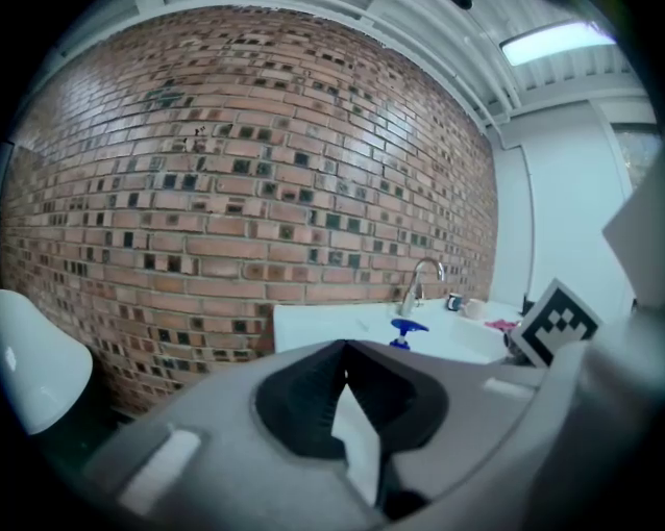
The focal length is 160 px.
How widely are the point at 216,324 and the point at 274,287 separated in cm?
22.2

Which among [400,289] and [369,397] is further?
[400,289]

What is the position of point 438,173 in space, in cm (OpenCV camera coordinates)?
(54.9, -48.5, 65.0)

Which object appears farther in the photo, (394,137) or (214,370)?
(394,137)

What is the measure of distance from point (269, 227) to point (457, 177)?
3.504 feet

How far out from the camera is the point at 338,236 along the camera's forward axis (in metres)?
0.512

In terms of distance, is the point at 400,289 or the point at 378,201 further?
the point at 400,289

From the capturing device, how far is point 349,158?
19.06 inches

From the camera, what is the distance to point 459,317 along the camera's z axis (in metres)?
0.631

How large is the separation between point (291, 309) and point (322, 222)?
29.3cm

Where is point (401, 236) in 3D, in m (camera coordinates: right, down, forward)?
(0.286, -0.119, 0.608)

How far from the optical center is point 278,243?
45.0 cm

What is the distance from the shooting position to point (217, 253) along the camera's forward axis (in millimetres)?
392

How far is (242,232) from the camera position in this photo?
409mm

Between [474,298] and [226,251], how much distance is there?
5.221ft

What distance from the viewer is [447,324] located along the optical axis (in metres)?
0.594

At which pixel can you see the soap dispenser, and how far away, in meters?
(405, 331), 0.176 meters

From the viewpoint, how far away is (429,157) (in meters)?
0.617
